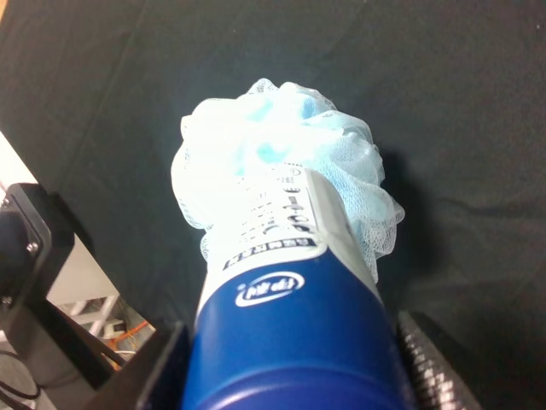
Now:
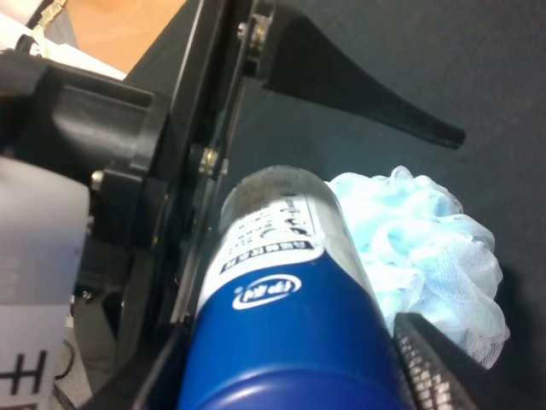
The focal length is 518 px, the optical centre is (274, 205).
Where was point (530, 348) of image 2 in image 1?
[427, 219]
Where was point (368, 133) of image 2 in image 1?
[235, 53]
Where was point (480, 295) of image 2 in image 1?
[360, 184]
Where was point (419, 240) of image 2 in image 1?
[290, 147]
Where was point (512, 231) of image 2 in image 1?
[388, 114]
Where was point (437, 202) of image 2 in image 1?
[304, 105]
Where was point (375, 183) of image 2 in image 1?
[239, 102]
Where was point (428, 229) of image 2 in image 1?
[297, 134]
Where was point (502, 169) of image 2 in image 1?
[366, 55]
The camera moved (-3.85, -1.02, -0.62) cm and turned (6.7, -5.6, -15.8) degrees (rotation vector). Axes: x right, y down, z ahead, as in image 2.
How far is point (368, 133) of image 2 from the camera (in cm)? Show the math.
Same point in image 1: (235, 53)
Lens distortion: small
Corrected for the turn = (235, 53) rotated by (-6.7, 5.6, 15.8) degrees = (319, 118)
Parallax in x = 319 - 368 = -49 px
Pixels from centre = 319 - 274 = 45 px
Depth = (focal length * move right - pixels from centre * move ahead) / parallax = (518 * (-3.85) - 45 * (-0.62)) / (-49) = (-1994.3 - (-27.9)) / (-49) = -1966.4 / (-49) = 40.1 cm
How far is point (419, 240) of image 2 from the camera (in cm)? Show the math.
Same point in image 1: (290, 147)
Lens distortion: small
Corrected for the turn = (290, 147) rotated by (-6.7, 5.6, 15.8) degrees = (347, 220)
Parallax in x = 347 - 419 = -72 px
Pixels from centre = 347 - 274 = 73 px
Depth = (focal length * move right - pixels from centre * move ahead) / parallax = (518 * (-3.85) - 73 * (-0.62)) / (-72) = (-1994.3 - (-45.26)) / (-72) = -1949.04 / (-72) = 27.1 cm
